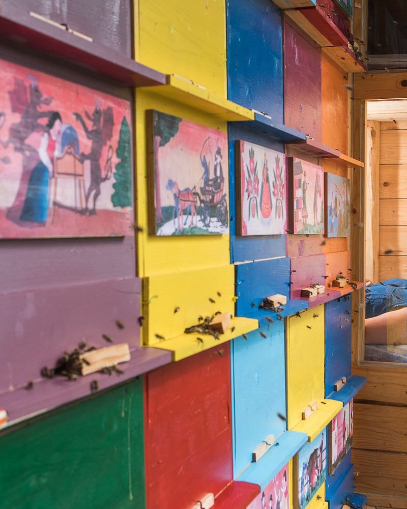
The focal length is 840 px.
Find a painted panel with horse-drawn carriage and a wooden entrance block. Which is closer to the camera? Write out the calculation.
Painted panel with horse-drawn carriage: pixel (187, 177), depth ≈ 110.9 cm
Wooden entrance block: pixel (105, 358), depth ≈ 92.2 cm
Comparison: 92.2 < 110.9
Answer: wooden entrance block
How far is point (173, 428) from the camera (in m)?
1.094
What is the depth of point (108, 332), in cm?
96.6
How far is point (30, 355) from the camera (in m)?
0.874
